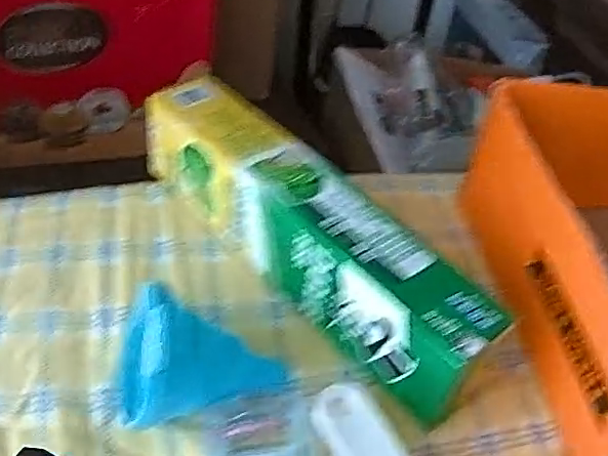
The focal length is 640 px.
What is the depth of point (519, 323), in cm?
33.5
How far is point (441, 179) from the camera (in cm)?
42.5
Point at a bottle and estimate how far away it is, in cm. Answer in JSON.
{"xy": [259, 441], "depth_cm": 23.9}
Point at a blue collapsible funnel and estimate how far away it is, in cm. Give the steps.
Location: (179, 367)
Edge pixels: (157, 426), (221, 328)
Apparent span = sqrt((221 - 157)^2 + (426 - 328)^2) = 117 px
Actual span: about 4.9 cm
Depth = focal length * actual span / apparent span = 640 * 4.9 / 117 = 26.8 cm
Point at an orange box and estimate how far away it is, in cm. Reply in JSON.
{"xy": [590, 187], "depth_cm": 41.4}
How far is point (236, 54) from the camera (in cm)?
72.9
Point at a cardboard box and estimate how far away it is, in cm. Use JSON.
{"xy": [362, 279], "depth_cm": 27.4}
